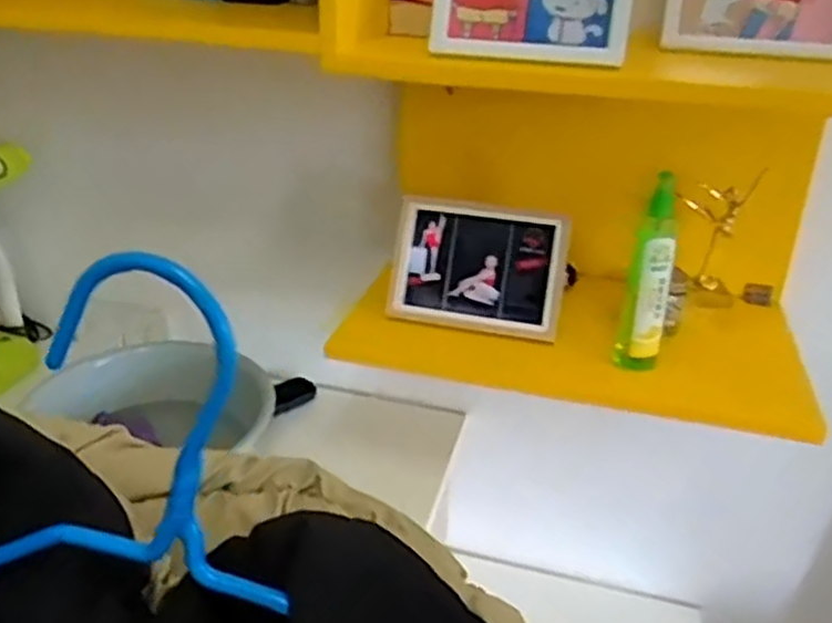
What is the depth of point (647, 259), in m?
0.733
